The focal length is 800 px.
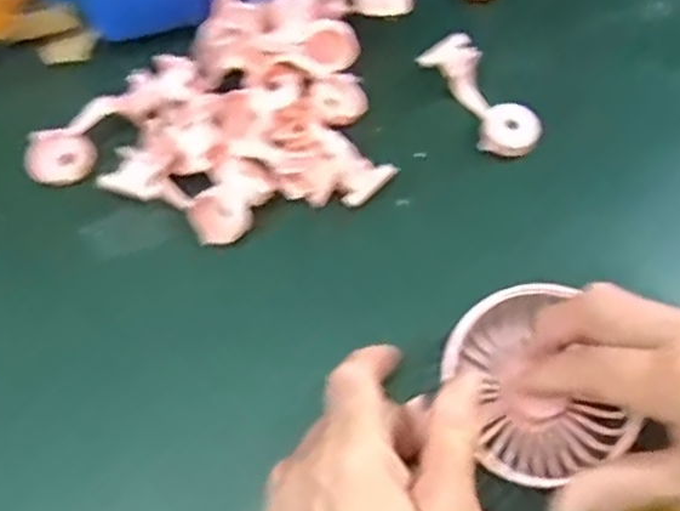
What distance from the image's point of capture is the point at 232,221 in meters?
0.418

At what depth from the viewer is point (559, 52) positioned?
517 mm

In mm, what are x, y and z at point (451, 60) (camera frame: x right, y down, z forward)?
(62, -109, 433)

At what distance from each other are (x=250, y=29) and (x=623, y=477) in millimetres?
285

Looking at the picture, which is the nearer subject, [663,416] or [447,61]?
[663,416]

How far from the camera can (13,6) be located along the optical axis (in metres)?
0.452

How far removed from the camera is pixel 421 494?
1.035 ft

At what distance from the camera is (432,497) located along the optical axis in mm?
313

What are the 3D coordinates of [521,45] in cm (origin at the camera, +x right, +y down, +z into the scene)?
(12.6, -14.5, 53.3)

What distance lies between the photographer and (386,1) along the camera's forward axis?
0.422 m

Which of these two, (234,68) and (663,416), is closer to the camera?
(663,416)

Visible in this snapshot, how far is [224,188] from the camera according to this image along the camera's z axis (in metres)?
0.417

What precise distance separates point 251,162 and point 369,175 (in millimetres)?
62

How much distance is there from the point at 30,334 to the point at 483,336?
13.71 inches

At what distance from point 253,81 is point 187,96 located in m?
0.036

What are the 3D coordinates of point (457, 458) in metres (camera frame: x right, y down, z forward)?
(0.048, 0.080, 0.326)

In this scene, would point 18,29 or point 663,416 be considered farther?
point 18,29

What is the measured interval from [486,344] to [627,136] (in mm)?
218

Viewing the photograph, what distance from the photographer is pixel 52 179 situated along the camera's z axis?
44.6cm

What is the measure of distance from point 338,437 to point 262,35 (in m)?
0.219

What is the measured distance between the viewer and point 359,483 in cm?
30.2
